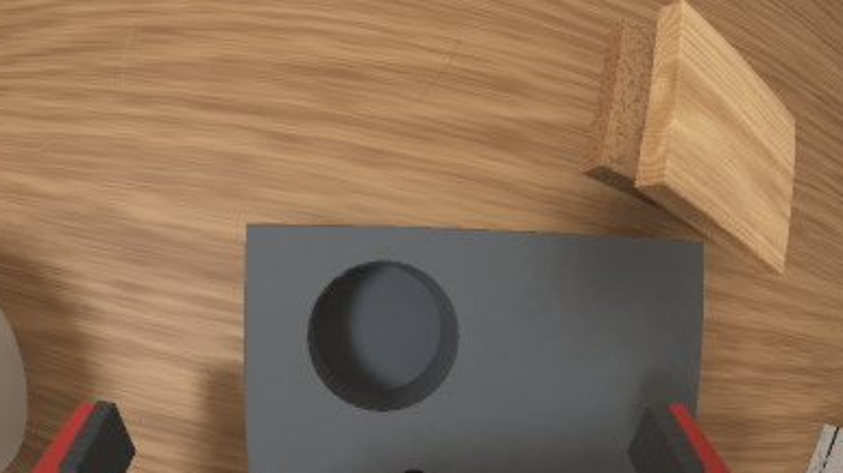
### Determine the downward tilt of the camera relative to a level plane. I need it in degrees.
79

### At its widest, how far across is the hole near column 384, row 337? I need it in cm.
4

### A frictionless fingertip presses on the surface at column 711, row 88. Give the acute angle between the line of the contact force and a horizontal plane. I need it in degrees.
76

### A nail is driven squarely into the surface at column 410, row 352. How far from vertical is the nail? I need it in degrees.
0

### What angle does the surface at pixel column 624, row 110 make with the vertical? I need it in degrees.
89

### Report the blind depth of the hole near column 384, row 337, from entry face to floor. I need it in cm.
2

